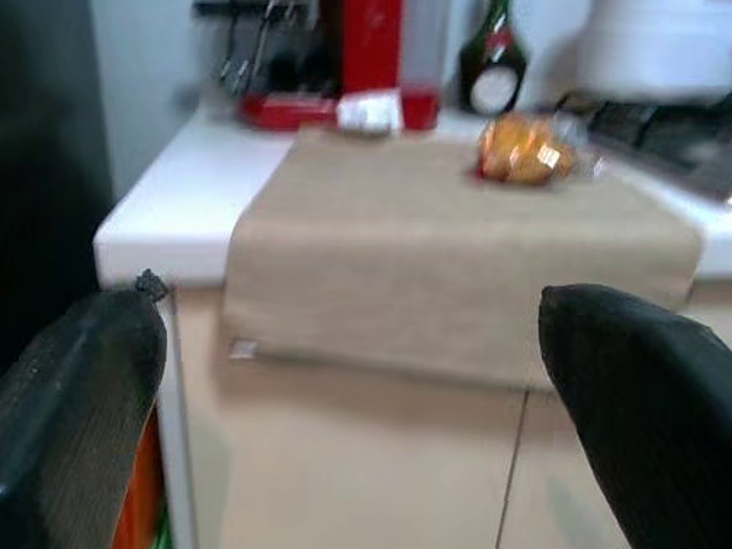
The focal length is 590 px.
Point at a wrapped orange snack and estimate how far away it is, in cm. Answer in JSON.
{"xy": [529, 150], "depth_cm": 48.7}
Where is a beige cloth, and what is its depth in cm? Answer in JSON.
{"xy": [458, 260], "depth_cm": 41.3}
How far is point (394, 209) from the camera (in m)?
0.456
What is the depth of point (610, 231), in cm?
42.3
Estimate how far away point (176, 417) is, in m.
0.492
